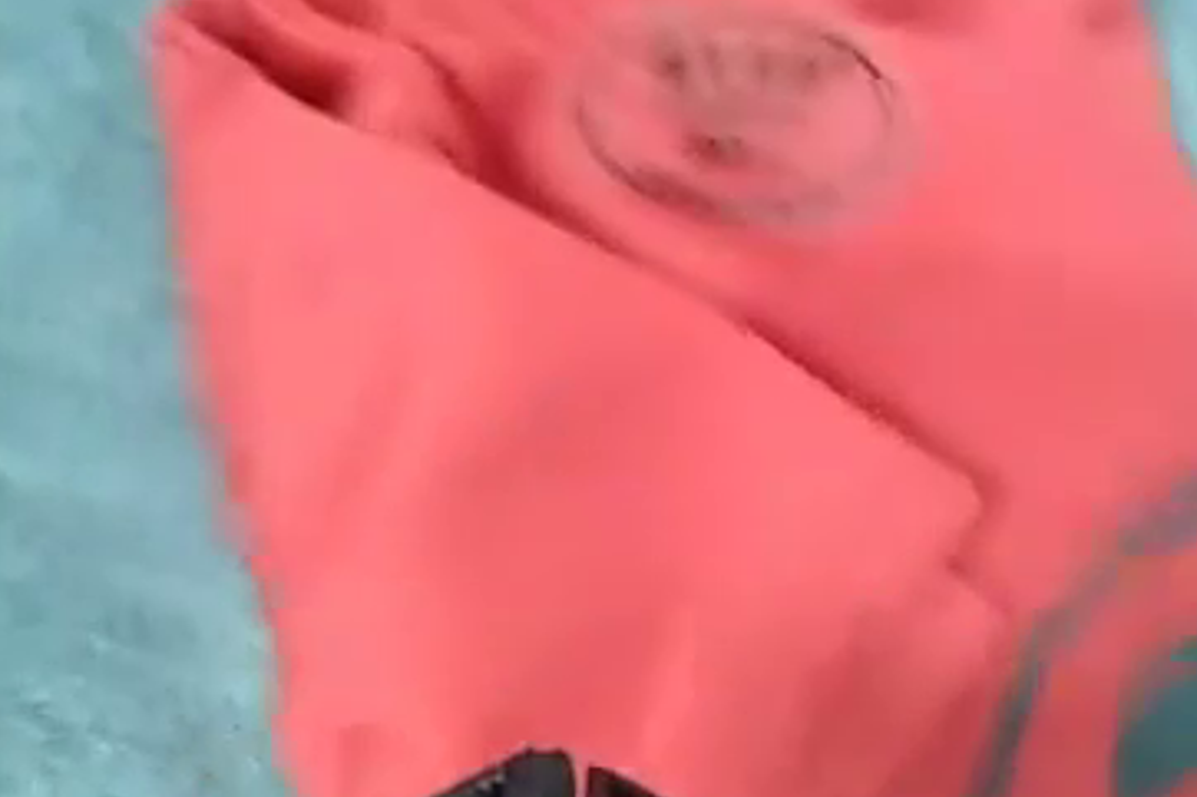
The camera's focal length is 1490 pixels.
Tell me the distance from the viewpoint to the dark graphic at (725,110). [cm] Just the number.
16.6
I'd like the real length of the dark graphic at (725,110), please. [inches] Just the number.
1.4
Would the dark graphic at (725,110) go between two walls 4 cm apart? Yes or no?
Yes.
